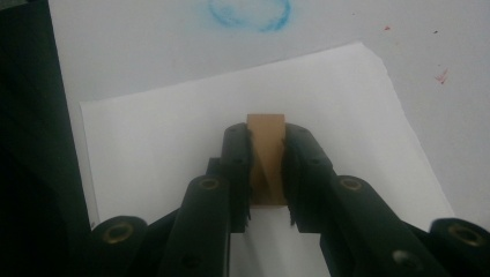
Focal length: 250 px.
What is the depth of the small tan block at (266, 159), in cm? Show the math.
True size ≈ 3.5 cm
Endpoints: (266, 114), (266, 204)
Size in pixels = 204 − 114 = 90 px
Distance from the camera = focal length × true size ÷ size in pixels = 250 × 3.5 ÷ 90 = 9.7 cm
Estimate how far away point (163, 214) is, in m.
0.104
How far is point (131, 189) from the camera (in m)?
0.106
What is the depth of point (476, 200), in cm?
12.2
